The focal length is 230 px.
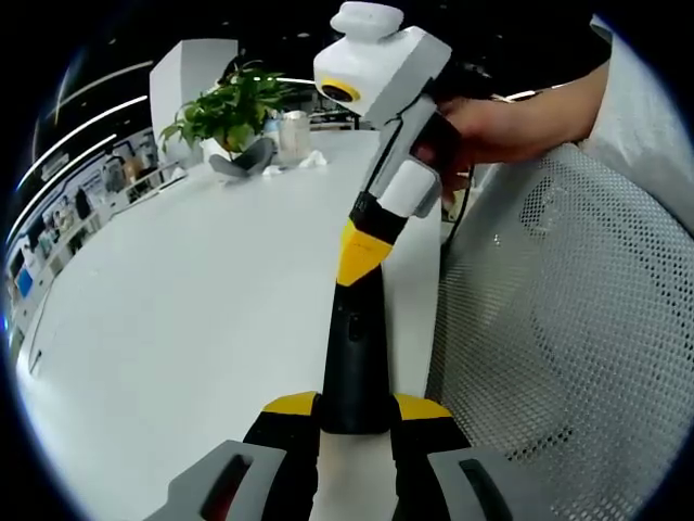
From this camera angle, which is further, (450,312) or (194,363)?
(450,312)

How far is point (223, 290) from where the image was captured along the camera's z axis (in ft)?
0.635

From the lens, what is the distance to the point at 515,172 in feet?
0.473

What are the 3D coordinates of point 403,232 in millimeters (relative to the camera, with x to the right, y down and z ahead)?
(53, -55, 262)

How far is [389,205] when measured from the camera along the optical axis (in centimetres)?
11.6

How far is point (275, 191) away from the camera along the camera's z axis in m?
0.380

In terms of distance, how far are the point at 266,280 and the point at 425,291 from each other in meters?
0.145

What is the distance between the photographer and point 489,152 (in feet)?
0.386

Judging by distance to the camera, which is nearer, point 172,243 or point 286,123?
point 172,243

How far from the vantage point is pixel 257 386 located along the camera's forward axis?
12.8cm

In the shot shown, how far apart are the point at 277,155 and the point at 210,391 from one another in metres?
0.576

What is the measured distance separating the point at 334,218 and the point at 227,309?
6.94 inches

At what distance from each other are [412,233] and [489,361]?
17.4cm

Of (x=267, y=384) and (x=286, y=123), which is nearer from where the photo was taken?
(x=267, y=384)

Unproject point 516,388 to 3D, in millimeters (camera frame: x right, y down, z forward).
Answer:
(88, 60, 95)

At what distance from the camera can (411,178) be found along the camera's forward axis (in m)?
0.106

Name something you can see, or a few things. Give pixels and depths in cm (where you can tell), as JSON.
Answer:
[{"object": "black remote control", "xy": [355, 353], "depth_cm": 13.1}, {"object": "mesh chair", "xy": [564, 315]}, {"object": "white tabletop", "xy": [195, 315], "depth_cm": 16.9}]

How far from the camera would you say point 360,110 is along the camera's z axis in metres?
0.127
